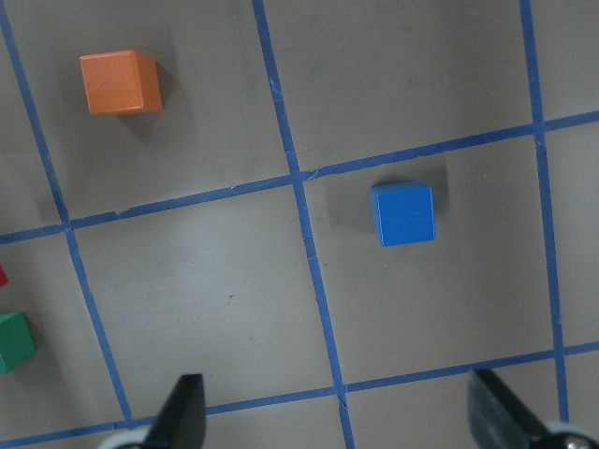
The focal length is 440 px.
Operator: How far ahead along the tool axis is the green cube at (17, 346) from the TCP (cm)?
Robot: About 28.8 cm
Operator: How far sideways must you move the gripper to be aligned with the green cube at (17, 346) (cm)?
Robot: Left by 31.4 cm
